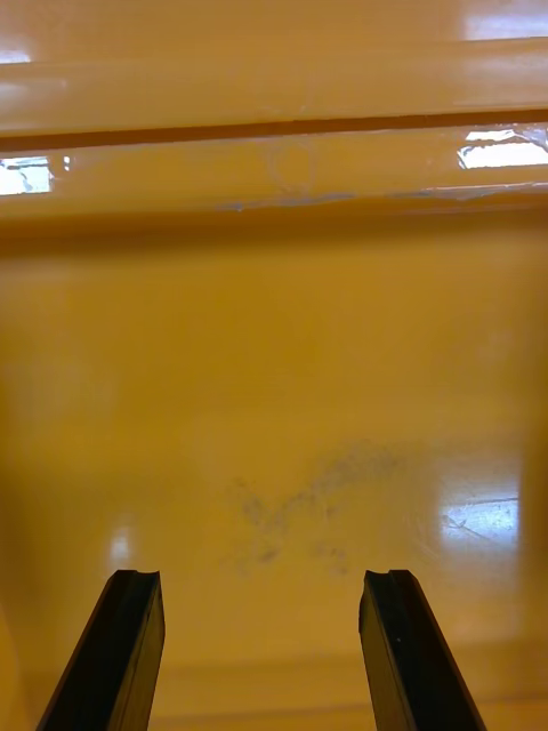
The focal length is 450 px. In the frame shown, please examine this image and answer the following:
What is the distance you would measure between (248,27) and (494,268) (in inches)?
5.13

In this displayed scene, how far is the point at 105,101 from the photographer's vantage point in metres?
0.104

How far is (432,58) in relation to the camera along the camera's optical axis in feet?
0.339

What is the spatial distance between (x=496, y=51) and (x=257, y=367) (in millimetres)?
128

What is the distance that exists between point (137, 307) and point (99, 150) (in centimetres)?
8.2

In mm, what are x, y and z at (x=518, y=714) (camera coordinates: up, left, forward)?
(-197, -144, 253)

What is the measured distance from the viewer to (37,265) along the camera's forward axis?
17.6cm

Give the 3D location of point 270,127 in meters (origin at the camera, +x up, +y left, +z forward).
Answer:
(0.056, -0.001, 0.106)

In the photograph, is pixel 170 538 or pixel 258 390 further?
pixel 170 538

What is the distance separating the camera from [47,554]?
21.5 cm

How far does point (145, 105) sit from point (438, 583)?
24.4cm

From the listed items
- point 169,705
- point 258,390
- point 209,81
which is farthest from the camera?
point 169,705

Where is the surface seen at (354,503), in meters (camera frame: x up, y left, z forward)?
(-0.066, -0.043, 0.214)

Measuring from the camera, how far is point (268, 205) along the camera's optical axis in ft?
0.375

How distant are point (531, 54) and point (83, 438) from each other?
20.0 cm

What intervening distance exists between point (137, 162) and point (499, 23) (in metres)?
0.144

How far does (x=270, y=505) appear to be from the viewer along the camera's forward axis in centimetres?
21.2

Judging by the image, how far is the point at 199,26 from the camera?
0.154m

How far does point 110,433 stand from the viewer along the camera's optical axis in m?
0.198

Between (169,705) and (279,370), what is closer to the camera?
(279,370)

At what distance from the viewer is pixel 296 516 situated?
0.215m

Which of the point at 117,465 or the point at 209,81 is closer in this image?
the point at 209,81

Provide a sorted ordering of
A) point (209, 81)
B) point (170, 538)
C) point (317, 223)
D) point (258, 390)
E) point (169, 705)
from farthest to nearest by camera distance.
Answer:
1. point (169, 705)
2. point (170, 538)
3. point (258, 390)
4. point (317, 223)
5. point (209, 81)
